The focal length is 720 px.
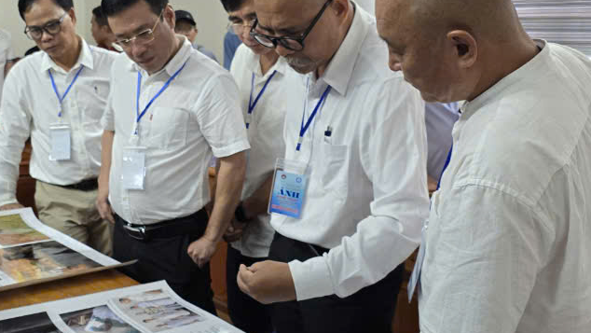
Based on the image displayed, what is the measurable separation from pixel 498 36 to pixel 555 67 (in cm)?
10

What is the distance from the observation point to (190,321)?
5.08ft

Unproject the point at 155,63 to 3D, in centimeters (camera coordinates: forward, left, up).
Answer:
(244, 49, 36)

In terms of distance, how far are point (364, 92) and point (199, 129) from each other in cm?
84

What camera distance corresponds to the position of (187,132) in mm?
2430

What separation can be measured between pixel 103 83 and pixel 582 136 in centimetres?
237

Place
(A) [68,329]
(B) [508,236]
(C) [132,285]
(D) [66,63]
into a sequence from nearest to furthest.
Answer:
(B) [508,236]
(A) [68,329]
(C) [132,285]
(D) [66,63]

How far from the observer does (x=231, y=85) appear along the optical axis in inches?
96.4

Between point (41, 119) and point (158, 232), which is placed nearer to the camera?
point (158, 232)

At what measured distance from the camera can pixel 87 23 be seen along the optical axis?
350 inches

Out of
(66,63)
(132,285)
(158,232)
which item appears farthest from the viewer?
(66,63)

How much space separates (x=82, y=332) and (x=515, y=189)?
937mm

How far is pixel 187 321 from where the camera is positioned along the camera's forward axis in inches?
60.9

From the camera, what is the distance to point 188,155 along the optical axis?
2.44 m

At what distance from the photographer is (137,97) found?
98.9 inches

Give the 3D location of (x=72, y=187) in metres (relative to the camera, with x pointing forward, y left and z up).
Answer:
(3.01, 0.96, -0.09)

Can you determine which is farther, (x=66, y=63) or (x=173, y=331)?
(x=66, y=63)

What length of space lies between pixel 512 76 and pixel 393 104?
63 centimetres

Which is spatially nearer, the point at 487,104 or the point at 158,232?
the point at 487,104

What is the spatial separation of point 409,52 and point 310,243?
33.9 inches

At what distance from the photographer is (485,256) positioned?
3.14ft

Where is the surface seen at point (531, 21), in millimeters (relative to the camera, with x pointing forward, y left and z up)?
(4348, -1354, 838)

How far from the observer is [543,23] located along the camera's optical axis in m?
4.31
